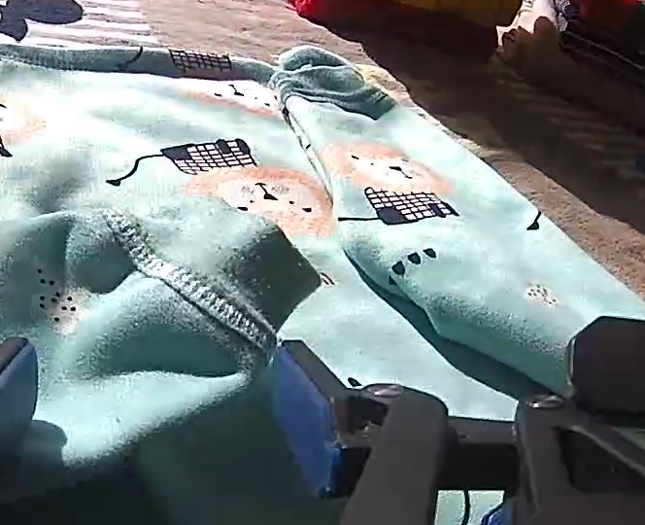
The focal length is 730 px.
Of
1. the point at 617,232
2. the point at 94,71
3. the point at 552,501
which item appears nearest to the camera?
the point at 552,501

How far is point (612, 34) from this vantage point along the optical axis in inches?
23.89

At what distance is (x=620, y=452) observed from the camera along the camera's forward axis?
3.48 inches

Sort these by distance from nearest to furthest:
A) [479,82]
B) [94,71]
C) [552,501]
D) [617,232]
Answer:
1. [552,501]
2. [94,71]
3. [617,232]
4. [479,82]

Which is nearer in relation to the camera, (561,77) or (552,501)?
(552,501)

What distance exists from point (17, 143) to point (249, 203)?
99 millimetres

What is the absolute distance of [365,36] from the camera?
59.0cm

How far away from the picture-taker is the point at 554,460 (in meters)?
0.09

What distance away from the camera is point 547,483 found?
82 millimetres

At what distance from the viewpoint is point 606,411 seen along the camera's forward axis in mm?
140

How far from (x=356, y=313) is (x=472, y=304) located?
1.65 inches

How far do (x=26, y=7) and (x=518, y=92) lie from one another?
1.312ft

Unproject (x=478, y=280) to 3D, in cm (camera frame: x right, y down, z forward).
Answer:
(5.9, 0.7, 26.8)

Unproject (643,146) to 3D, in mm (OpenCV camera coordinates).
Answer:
(285, -92, 585)

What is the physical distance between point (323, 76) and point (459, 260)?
184mm

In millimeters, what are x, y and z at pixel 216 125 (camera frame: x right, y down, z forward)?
(-50, -65, 341)

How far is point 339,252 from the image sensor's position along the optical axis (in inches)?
11.39

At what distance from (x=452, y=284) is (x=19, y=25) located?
0.31 meters

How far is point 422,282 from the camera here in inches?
10.37

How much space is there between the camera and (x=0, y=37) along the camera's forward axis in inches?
14.93

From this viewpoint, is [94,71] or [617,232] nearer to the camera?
[94,71]

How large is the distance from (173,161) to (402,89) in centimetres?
25.3
